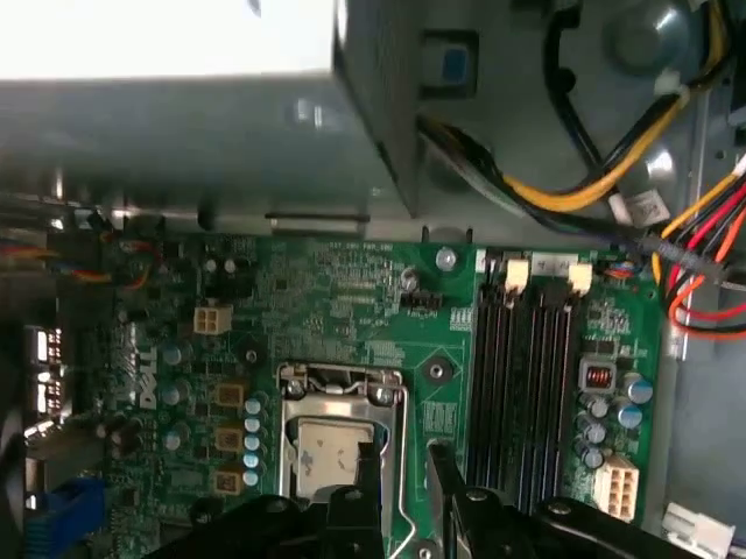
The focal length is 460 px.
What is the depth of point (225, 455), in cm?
18.7
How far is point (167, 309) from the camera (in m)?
0.187
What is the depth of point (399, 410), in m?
0.174
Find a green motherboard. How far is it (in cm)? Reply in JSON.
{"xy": [234, 311], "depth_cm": 18.4}
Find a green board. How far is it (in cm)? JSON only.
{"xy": [322, 305], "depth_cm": 17.9}
